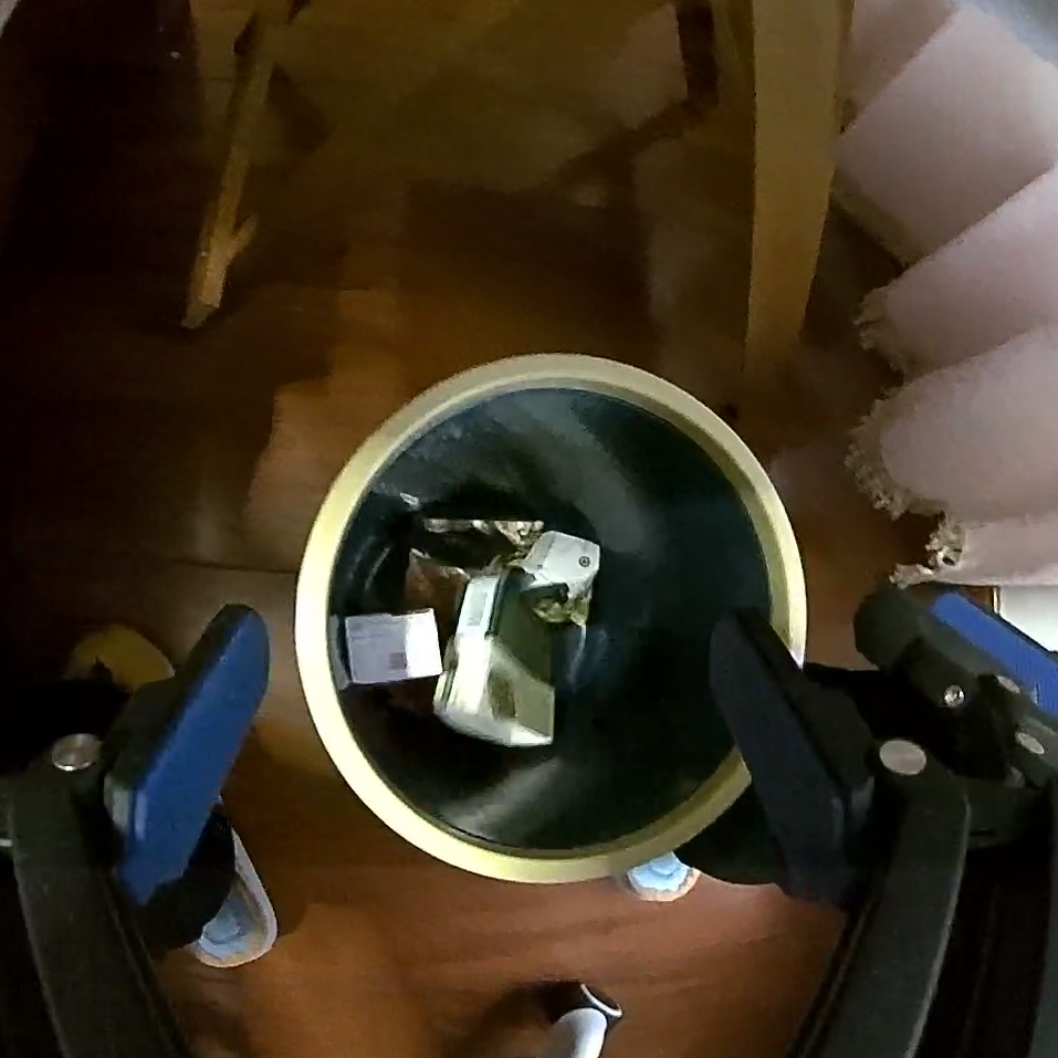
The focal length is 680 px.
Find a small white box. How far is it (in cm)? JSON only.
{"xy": [391, 648], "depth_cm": 36.1}
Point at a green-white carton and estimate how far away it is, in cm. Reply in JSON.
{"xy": [496, 676], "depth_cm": 41.8}
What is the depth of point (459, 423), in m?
0.321
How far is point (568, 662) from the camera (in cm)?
48.3
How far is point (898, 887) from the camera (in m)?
0.047
